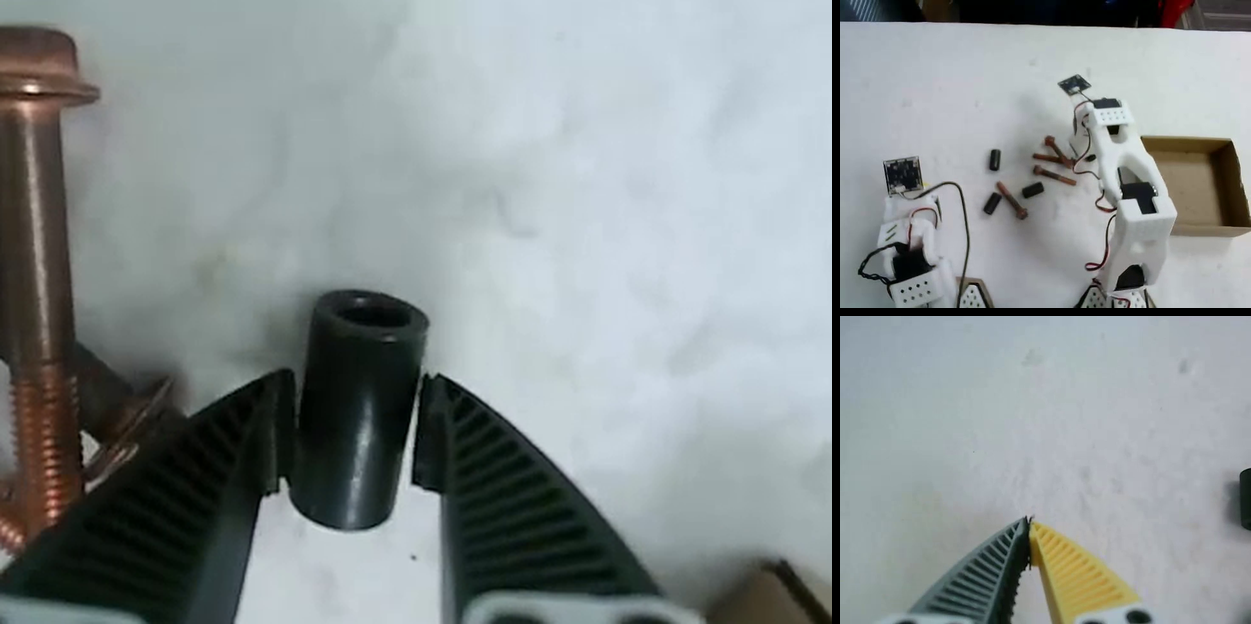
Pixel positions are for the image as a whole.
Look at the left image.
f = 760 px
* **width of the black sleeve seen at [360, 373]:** 18 millimeters
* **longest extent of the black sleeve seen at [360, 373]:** 40 millimeters
